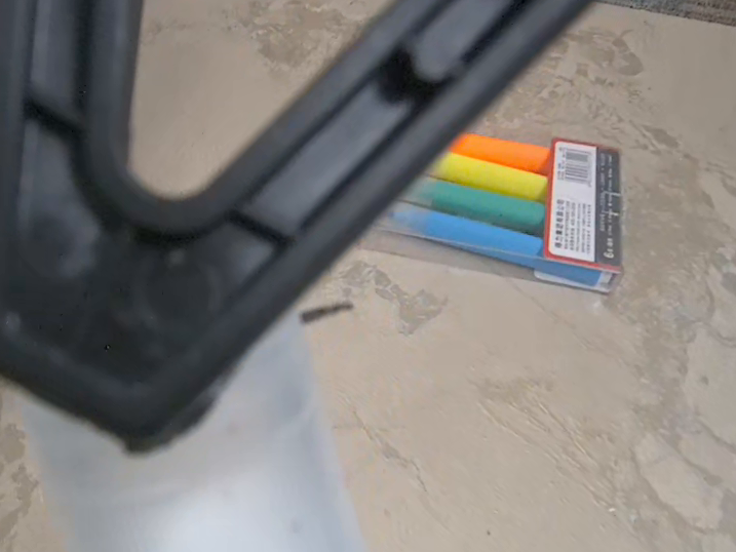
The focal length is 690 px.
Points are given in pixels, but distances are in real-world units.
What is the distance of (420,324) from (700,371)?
136 millimetres

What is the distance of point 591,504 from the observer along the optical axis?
328mm

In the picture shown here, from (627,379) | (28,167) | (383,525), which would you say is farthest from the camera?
(627,379)

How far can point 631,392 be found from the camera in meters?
0.366

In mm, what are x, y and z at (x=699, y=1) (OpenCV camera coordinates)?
(249, -199, 615)

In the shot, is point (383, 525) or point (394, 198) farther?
point (383, 525)

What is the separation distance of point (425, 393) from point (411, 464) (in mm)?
38

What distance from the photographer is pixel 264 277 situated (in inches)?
1.82

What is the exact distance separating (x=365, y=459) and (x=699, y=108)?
0.328m

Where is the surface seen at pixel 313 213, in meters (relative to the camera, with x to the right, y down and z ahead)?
(-0.004, -0.004, 0.048)

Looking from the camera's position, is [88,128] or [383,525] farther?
[383,525]

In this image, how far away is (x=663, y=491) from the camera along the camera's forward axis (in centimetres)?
33.5

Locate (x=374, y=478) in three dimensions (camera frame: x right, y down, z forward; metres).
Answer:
(0.000, 0.089, 0.325)

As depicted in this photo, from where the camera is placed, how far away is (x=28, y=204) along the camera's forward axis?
0.141 ft

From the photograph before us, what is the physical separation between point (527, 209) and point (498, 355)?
0.086 metres

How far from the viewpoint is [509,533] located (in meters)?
0.315

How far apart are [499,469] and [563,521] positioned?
0.033m

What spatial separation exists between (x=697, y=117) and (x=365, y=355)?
0.918 ft

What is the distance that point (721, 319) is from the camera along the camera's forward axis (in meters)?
0.398

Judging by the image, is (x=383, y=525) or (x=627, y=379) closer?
(x=383, y=525)

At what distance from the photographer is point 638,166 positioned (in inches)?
18.36

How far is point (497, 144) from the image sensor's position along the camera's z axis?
44.5cm

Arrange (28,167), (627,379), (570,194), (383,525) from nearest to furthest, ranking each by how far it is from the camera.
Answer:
(28,167)
(383,525)
(627,379)
(570,194)
